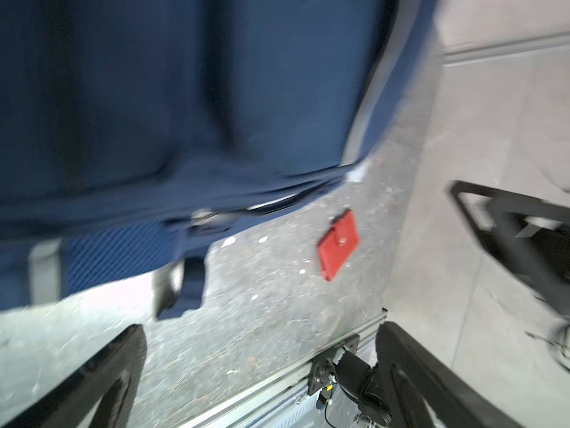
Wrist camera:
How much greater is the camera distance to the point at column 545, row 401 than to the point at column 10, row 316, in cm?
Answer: around 46.2 centimeters
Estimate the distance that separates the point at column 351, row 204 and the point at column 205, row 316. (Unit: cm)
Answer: around 31.3 centimeters
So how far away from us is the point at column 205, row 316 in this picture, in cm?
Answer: around 25.2 centimeters
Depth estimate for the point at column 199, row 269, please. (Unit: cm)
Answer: around 21.3 centimeters
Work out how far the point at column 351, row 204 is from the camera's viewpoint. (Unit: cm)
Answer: around 45.6 centimeters
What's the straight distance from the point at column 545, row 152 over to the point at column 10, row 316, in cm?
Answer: around 95.2 centimeters
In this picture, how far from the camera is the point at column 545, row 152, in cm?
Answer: around 63.1 centimeters
